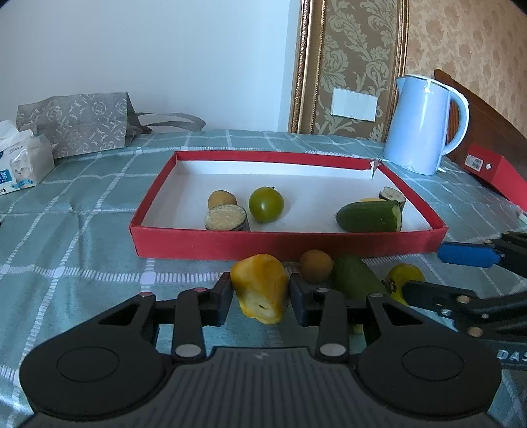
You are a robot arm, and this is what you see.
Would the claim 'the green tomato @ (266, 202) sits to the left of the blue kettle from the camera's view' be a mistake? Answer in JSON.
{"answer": "no"}
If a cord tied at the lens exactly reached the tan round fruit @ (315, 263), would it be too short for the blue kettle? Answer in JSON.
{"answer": "yes"}
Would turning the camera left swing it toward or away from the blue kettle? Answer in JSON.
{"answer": "away from"}
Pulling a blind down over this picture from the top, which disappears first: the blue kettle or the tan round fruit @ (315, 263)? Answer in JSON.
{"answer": "the blue kettle"}
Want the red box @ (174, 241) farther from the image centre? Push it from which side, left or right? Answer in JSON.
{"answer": "right"}
